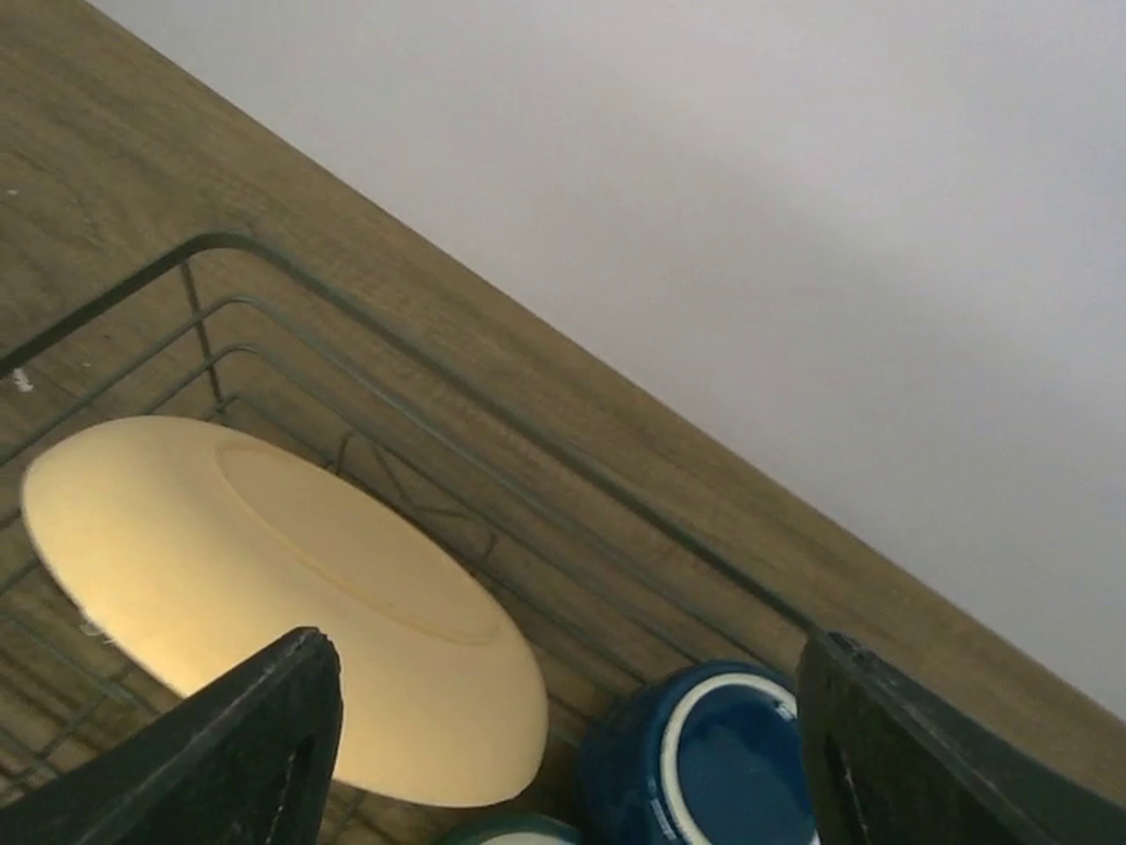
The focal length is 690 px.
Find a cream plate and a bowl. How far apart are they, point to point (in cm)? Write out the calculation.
Cream plate: pixel (197, 541), depth ~ 17.5 cm
Bowl: pixel (694, 761), depth ~ 25.2 cm
Offset across the image ~ 17.1 cm
Depth offset = 25.2 - 17.5 = 7.7 cm
Total distance = sqrt(offset across the image**2 + depth offset**2) = sqrt(17.1**2 + 7.7**2) = 18.8 cm
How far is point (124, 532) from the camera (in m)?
0.170
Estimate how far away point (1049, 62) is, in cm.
24.9
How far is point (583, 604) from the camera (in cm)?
38.0
